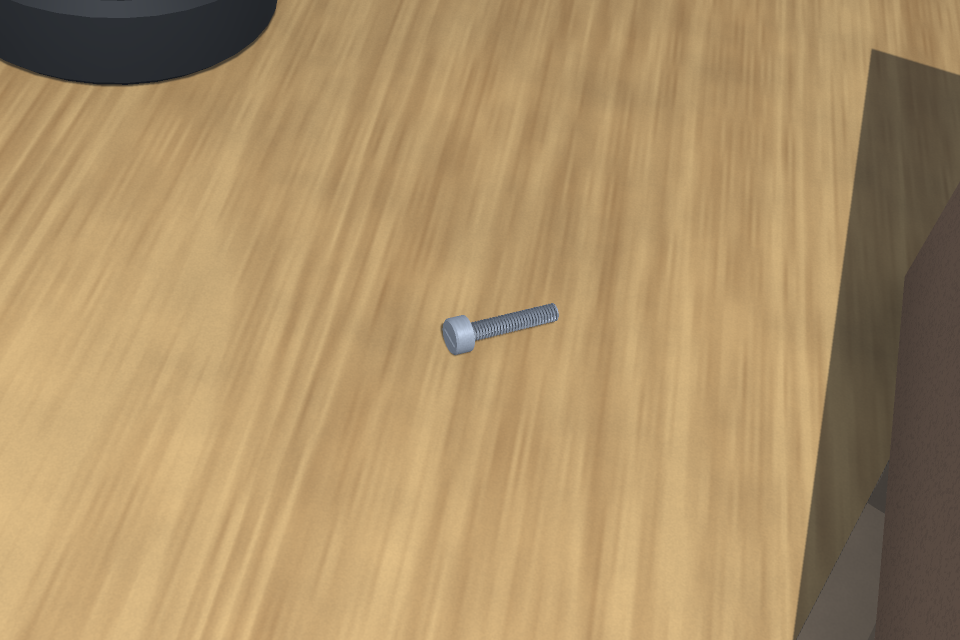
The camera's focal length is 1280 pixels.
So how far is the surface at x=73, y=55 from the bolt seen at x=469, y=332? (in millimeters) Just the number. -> 172
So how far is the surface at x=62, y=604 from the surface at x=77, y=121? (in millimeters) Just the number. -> 184
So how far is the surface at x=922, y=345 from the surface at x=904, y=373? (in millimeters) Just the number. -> 14
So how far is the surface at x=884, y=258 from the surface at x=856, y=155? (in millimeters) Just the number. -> 56
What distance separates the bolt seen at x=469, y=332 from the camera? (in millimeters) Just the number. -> 385
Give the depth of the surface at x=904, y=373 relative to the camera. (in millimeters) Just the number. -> 403
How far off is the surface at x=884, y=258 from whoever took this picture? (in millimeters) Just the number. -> 453
